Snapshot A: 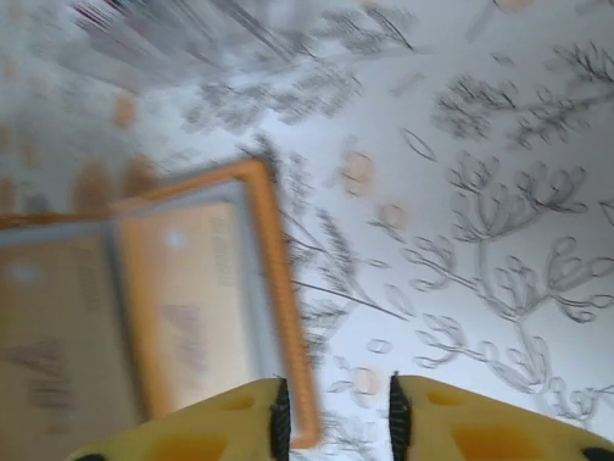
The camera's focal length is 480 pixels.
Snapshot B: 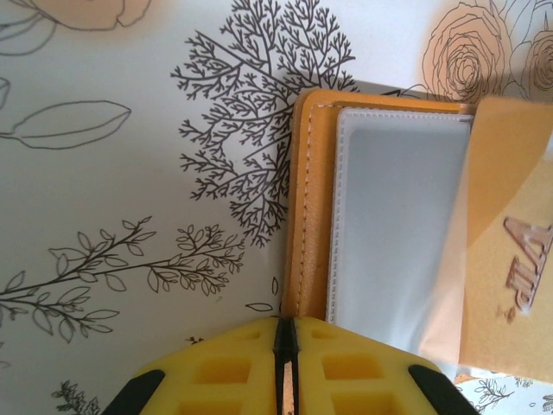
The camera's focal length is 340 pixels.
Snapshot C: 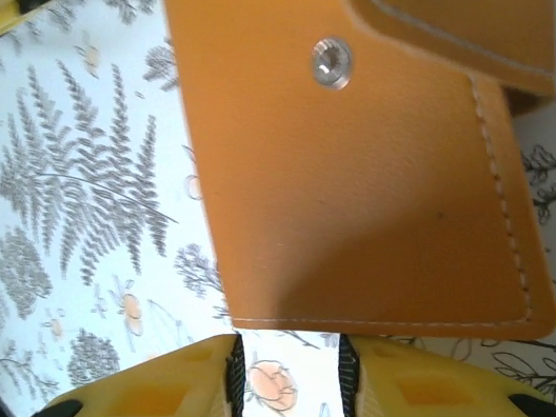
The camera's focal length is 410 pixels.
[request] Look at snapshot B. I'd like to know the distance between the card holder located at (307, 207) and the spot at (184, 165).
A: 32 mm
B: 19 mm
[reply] A
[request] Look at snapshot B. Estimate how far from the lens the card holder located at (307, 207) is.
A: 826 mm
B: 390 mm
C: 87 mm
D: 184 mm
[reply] C
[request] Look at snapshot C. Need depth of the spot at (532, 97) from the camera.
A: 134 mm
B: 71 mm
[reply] B
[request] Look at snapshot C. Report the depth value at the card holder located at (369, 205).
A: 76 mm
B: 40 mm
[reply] A
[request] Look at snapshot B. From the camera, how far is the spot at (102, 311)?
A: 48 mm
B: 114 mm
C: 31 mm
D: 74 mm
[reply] D
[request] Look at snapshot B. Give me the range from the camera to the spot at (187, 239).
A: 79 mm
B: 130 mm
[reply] A
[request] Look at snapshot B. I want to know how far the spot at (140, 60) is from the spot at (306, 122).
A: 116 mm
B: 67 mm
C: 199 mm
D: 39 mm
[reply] D
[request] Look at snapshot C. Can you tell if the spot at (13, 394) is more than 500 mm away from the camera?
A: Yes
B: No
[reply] B
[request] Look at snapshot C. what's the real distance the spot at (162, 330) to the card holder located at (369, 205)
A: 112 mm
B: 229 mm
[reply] A
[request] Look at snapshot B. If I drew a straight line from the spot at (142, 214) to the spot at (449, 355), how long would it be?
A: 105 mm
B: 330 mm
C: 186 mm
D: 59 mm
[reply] A
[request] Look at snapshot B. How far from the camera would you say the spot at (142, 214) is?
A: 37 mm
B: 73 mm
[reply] B
